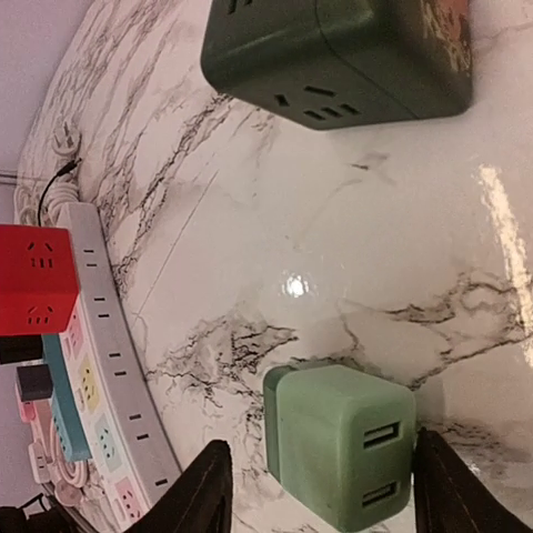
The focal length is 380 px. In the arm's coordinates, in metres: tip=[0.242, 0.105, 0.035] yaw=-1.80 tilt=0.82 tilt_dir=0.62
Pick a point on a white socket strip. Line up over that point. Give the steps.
White socket strip: at (131, 452)
Where the gripper would land: (318, 457)
Offset right in the image ≈ -0.139 m
Offset up in the image ≈ -0.049 m
Image right, in the arm's axes = (cos(yaw), sin(yaw)) = (cos(-1.80), sin(-1.80)) = (-0.227, -0.974)
Image up, in the arm's axes = (-sin(yaw), cos(yaw)) = (0.974, -0.227)
Move = offset right · image right + offset up · image up = -0.139 · (-0.227, -0.974) + (-0.049) · (0.974, -0.227) = (-0.016, 0.147) m
Target = tip + move = (0.242, 0.105) + (-0.016, 0.147) = (0.226, 0.252) m
Distance to move = √((-0.016)² + 0.147²) = 0.148 m
Lined up before moving (within 0.02 m)? 0.148 ≥ 0.02, so no
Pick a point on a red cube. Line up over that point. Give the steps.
Red cube: at (32, 288)
Where the gripper would land: (318, 457)
Offset right in the image ≈ -0.203 m
Offset up in the image ≈ 0.043 m
Image right, in the arm's axes = (cos(yaw), sin(yaw)) = (cos(-1.80), sin(-1.80)) = (-0.227, -0.974)
Image up, in the arm's axes = (-sin(yaw), cos(yaw)) = (0.974, -0.227)
Move = offset right · image right + offset up · image up = -0.203 · (-0.227, -0.974) + 0.043 · (0.974, -0.227) = (0.088, 0.188) m
Target = tip + move = (0.242, 0.105) + (0.088, 0.188) = (0.330, 0.293) m
Distance to move = √(0.088² + 0.188²) = 0.208 m
Lined up before moving (within 0.02 m)? 0.208 ≥ 0.02, so no
